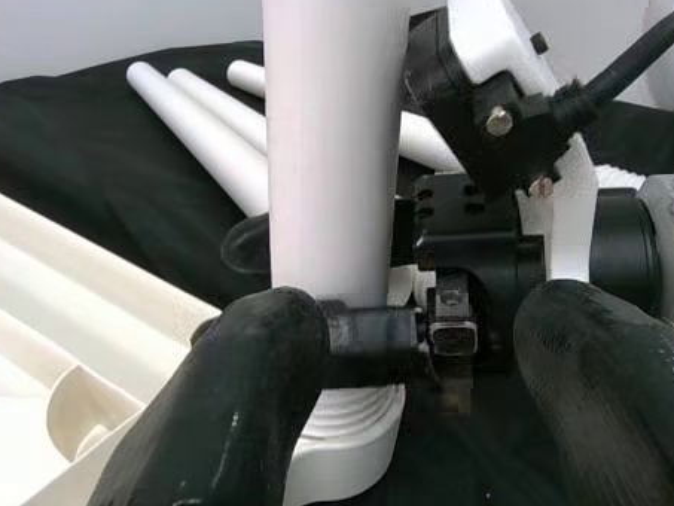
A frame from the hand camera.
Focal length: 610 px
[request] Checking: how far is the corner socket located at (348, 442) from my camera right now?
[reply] 7.6in
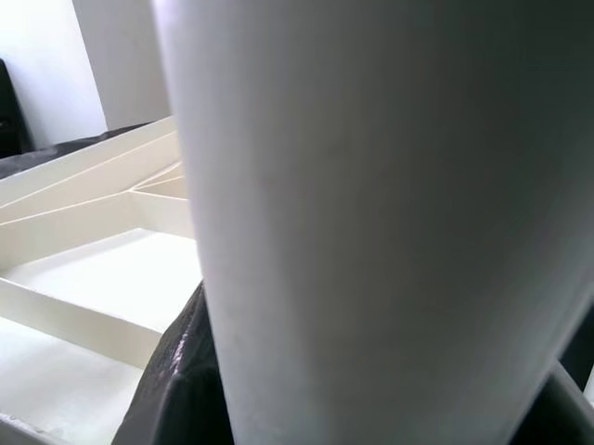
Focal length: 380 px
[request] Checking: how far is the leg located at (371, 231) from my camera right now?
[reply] 1.8in
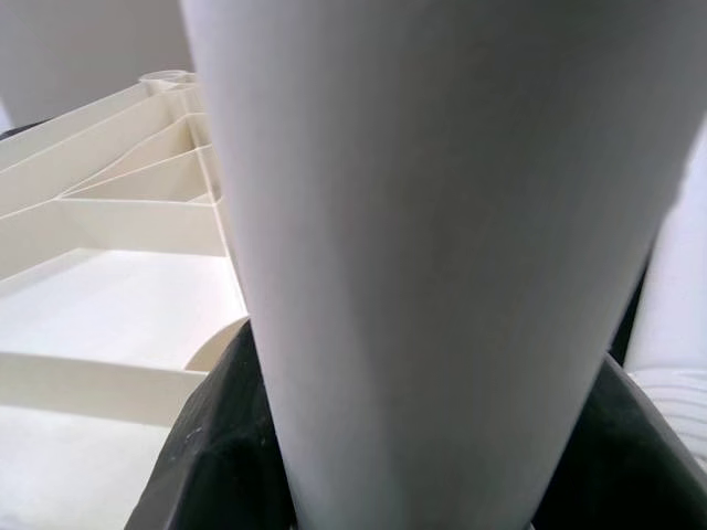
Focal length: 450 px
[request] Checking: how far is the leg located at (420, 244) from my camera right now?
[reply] 1.9in
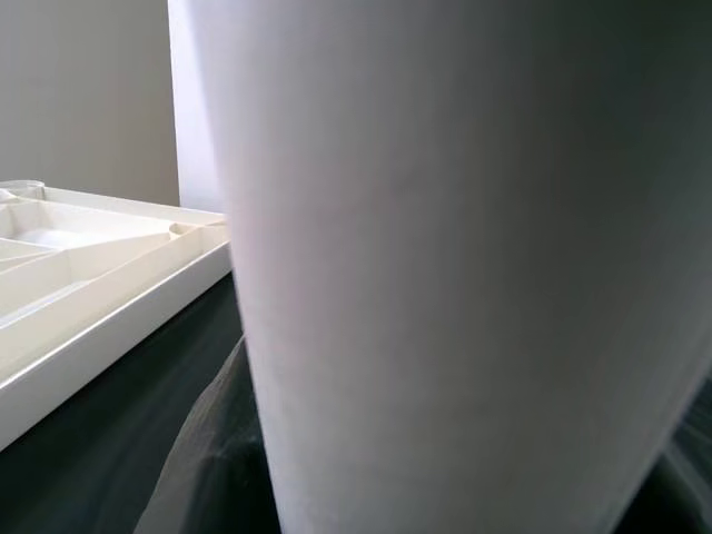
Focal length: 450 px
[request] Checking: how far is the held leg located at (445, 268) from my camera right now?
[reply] 1.8in
